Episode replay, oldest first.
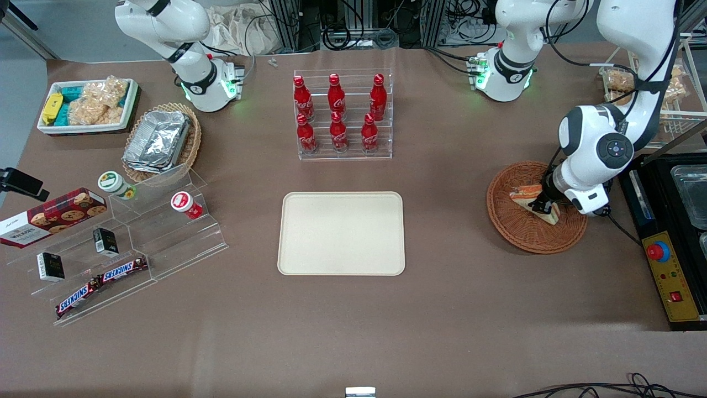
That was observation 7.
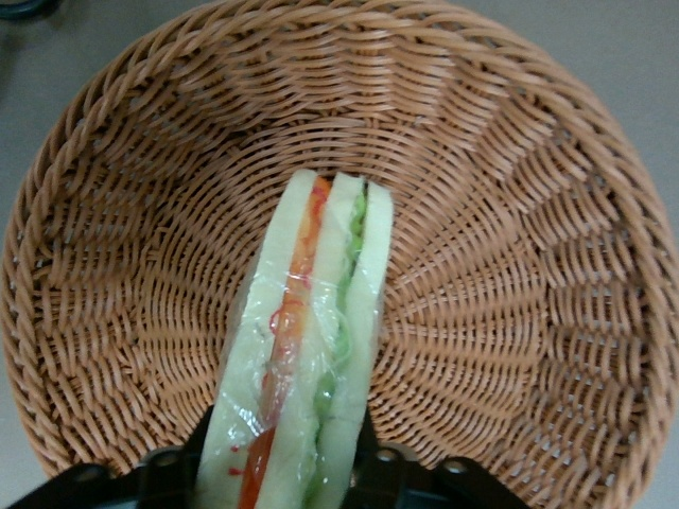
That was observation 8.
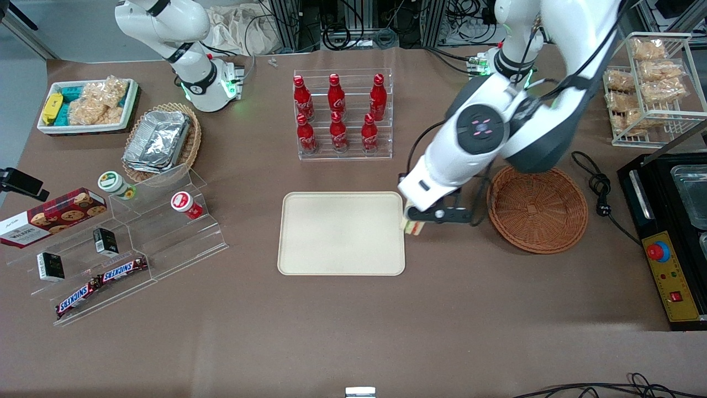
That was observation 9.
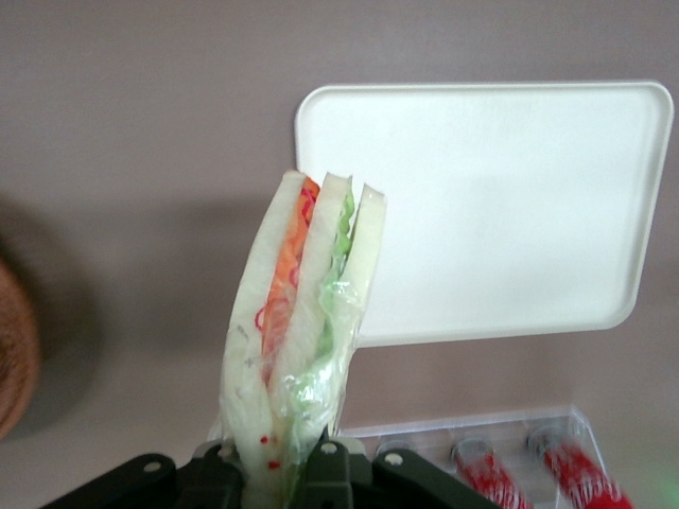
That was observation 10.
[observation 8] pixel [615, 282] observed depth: 171 mm
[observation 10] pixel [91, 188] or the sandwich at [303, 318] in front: The sandwich at [303, 318]
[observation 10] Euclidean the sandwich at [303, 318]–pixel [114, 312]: 369 mm
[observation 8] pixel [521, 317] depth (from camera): 206 mm
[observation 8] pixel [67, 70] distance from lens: 218 mm
